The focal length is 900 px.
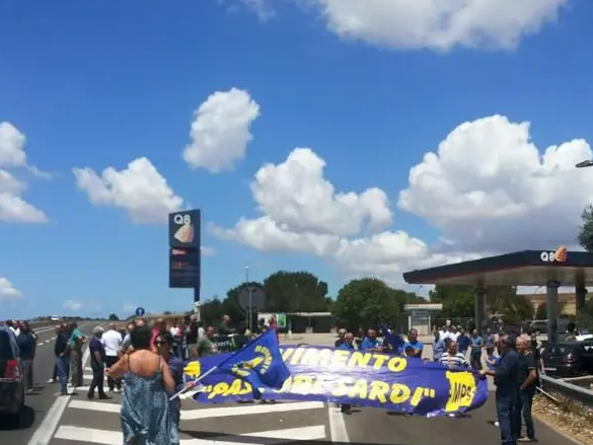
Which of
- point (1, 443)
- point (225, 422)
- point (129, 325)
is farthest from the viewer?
point (129, 325)

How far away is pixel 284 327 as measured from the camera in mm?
79775

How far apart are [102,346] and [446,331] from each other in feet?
42.9

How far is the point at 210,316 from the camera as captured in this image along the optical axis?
3028 inches

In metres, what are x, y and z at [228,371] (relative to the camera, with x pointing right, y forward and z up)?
(-1.02, 13.54, -2.25)

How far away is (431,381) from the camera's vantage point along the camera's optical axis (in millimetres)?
13360

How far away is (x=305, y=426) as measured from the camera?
582 inches

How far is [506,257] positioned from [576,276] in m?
11.1

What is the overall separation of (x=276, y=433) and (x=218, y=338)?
1618 centimetres

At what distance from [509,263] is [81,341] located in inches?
1109

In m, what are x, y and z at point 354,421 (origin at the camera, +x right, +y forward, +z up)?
(1.02, 15.75, -3.49)

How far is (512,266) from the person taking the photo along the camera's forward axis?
1750 inches

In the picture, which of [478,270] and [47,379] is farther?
[478,270]

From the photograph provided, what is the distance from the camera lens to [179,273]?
5672 cm

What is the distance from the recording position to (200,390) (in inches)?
533

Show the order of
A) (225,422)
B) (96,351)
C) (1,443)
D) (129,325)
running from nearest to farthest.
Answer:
(1,443) < (225,422) < (96,351) < (129,325)

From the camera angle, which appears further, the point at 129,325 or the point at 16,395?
the point at 129,325

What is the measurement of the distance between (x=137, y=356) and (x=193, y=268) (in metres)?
48.3

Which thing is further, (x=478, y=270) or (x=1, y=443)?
(x=478, y=270)

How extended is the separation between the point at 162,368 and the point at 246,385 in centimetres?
450

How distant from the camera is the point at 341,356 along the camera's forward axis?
45.4 ft

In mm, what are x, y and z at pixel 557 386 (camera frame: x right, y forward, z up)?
(5188, 17771, -3271)

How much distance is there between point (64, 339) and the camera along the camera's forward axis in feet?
65.7
